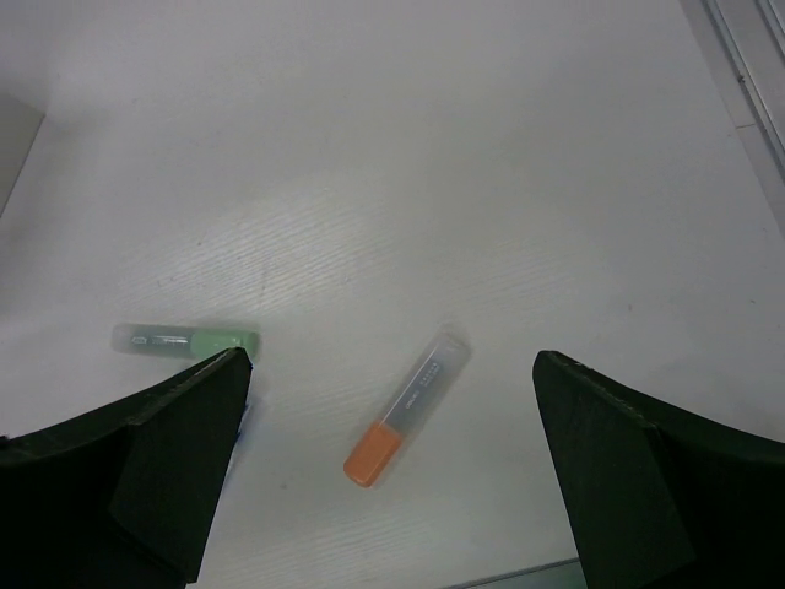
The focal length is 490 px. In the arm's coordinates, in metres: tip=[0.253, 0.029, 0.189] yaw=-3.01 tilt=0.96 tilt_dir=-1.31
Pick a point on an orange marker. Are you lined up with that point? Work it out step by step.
Orange marker: at (445, 356)
Where the gripper would land, going straight down: (445, 347)
Error right in the image ≈ -0.001 m
Error up in the image ≈ -0.006 m
Image right, in the arm's axes = (cos(yaw), sin(yaw)) = (cos(-3.01), sin(-3.01)) = (-0.991, -0.131)
Image up, in the arm's axes = (-sin(yaw), cos(yaw)) = (0.131, -0.991)
Move = error right × image right + error up × image up = -0.001 × (-0.991, -0.131) + (-0.006) × (0.131, -0.991) = (0.000, 0.006) m
New position = tip + move = (0.253, 0.029) + (0.000, 0.006) = (0.253, 0.035) m
Distance to move = √(0.000² + 0.006²) = 0.006 m
Lined up (within 0.02 m)? 0.006 < 0.02, so yes
